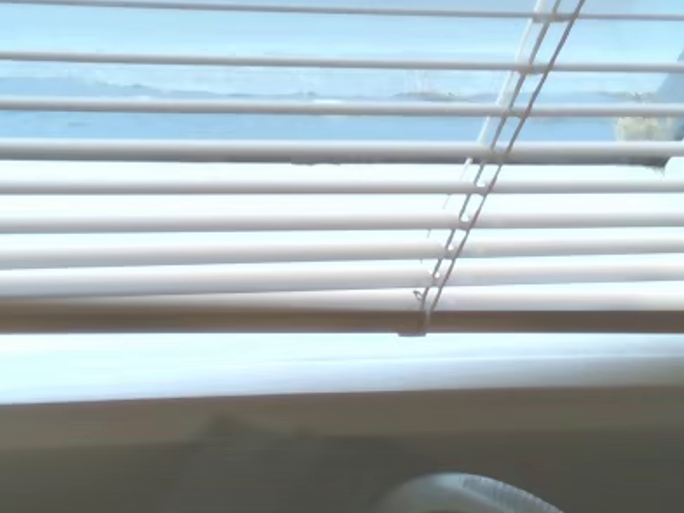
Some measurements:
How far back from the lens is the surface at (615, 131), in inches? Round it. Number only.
21
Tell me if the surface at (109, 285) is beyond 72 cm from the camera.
No
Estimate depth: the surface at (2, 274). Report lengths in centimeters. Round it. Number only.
39
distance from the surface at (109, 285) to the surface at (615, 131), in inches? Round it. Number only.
11
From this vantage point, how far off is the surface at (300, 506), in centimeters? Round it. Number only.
49
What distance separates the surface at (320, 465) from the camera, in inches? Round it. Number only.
19
